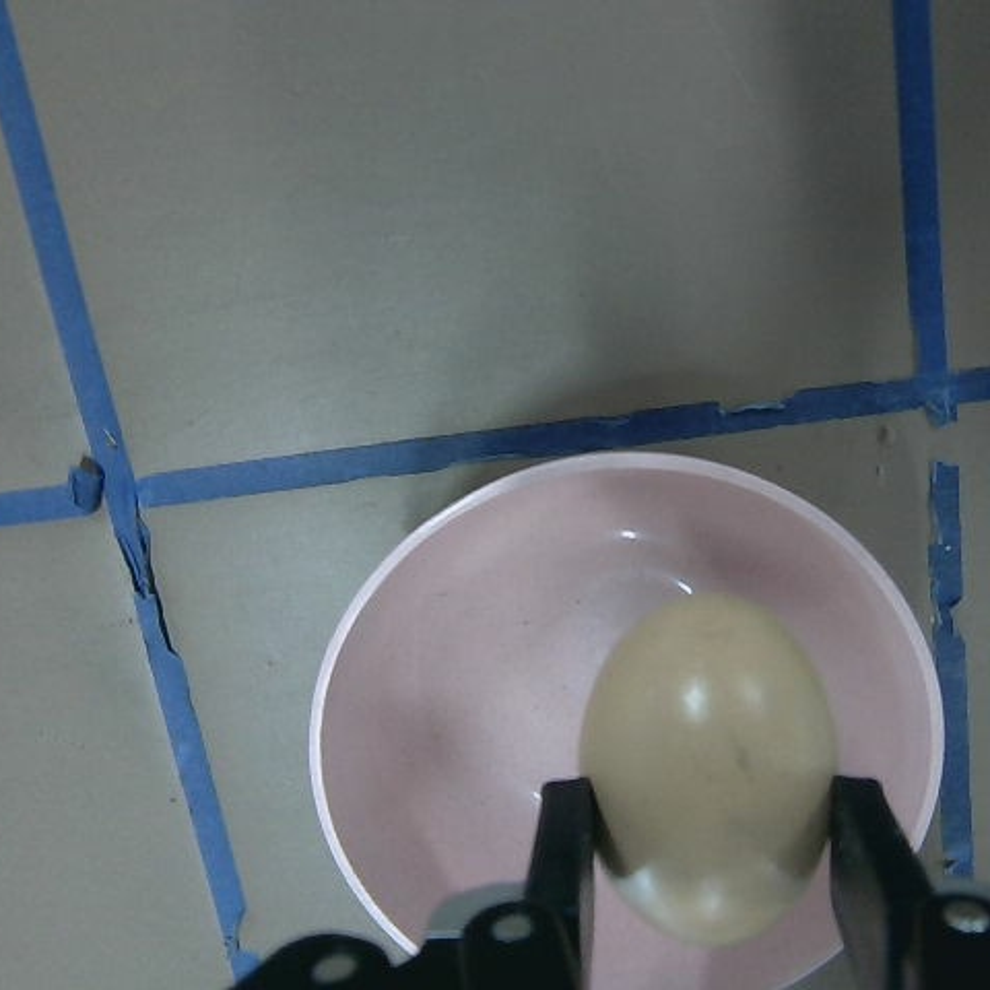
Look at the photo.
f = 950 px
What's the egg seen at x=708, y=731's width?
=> 1.5 in
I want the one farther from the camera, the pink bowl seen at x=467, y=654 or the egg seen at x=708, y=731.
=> the pink bowl
